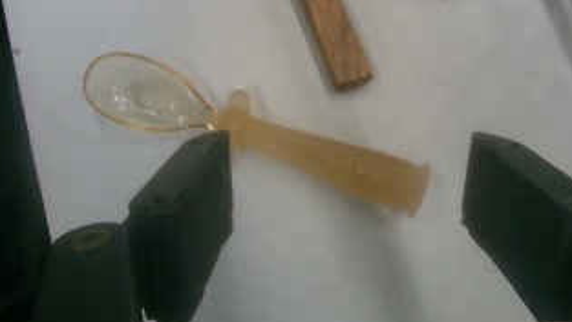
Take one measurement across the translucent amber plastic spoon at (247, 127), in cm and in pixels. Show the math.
Actual span ≈ 13.8 cm
Edges: (87, 74), (425, 187)
Span in the image = √((425 - 87)² + (187 - 74)²) = 356 px
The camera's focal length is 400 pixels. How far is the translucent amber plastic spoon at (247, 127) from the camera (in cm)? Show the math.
Depth = focal length × actual span / span in the image = 400 × 13.8 / 356 = 15.5 cm
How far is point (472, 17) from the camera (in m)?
0.166
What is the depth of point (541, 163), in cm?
7.9
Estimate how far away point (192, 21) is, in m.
0.164
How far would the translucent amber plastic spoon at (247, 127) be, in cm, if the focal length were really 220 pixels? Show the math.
Depth = focal length × actual span / span in the image = 220 × 13.8 / 356 = 8.5 cm
